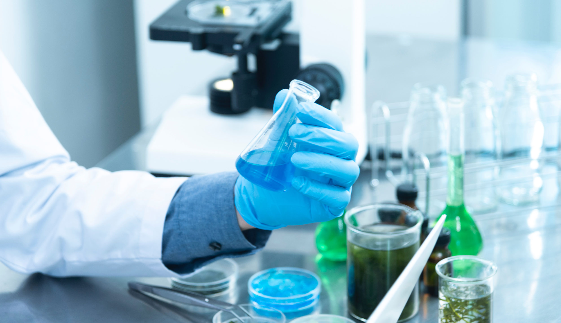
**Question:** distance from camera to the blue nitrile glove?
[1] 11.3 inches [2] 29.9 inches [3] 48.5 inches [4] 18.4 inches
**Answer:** 2

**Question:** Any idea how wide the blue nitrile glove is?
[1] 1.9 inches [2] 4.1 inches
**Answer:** 2

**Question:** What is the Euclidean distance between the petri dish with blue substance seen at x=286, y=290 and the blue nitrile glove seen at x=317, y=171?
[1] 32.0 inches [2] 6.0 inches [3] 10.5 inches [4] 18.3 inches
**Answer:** 2

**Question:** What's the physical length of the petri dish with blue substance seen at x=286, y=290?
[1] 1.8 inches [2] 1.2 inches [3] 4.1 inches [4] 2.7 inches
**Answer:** 4

